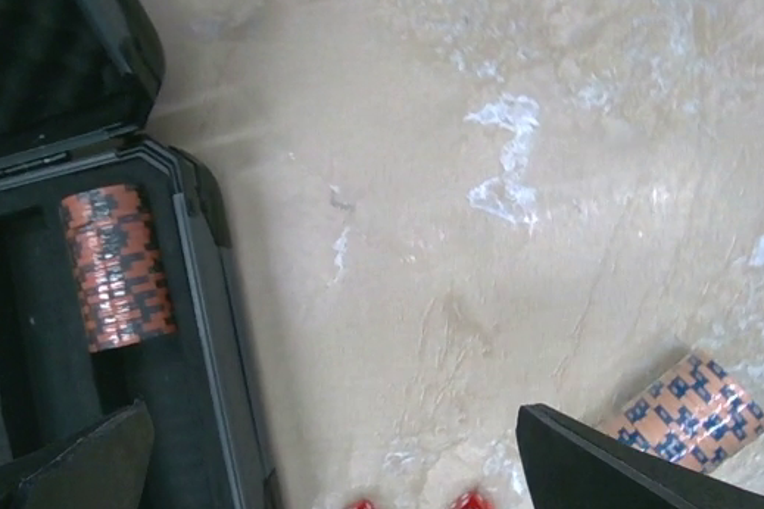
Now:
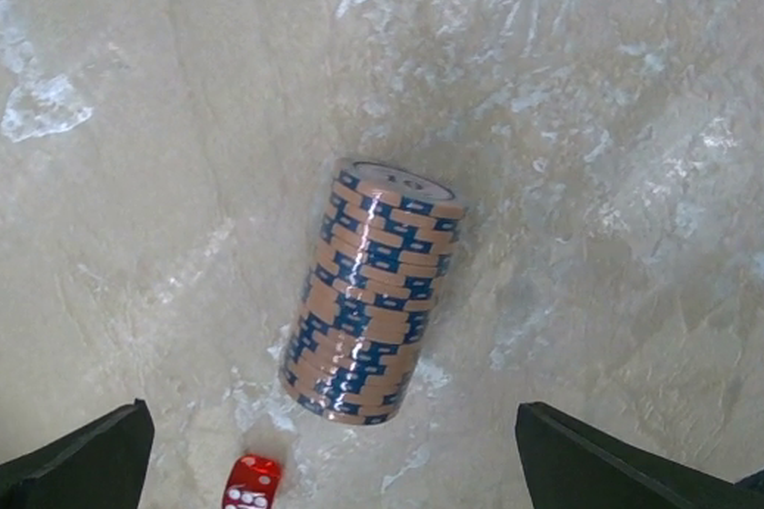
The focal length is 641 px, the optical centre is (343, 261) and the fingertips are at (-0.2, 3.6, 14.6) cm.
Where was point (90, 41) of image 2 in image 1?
[566, 182]
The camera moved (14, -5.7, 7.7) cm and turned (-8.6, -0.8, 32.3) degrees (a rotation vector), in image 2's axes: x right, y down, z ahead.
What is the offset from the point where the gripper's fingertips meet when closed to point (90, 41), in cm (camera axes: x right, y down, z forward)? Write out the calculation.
In image 1: (566, 182)
Lens distortion: small
Corrected for the turn = (566, 182) rotated by (8.6, 0.8, -32.3) degrees = (478, -30)
Parallax in x = 478 - 90 = 388 px
Pixels from centre = 478 - 343 = 135 px
Depth = (focal length × move right - pixels from centre × move ahead) / parallax = (641 × 14 - 135 × 7.7) / 388 = (8974 - 1039.5) / 388 = 7934.5 / 388 = 20.4 cm
Right of the camera = (x - centre x) × depth / focal length = (90 - 343) × 20.4 / 641 = -8.1 cm
Down from the camera = (y - centre y) × depth / focal length = (41 - 261) × 20.4 / 641 = -7.0 cm
Offset = (right, down, depth) - fingertips = (-8.1, -7.0, 20.4) - (-0.2, 3.6, 14.6) = (-7.9, -10.6, 5.8) cm
If I closed now, would that point be between the fingertips? no
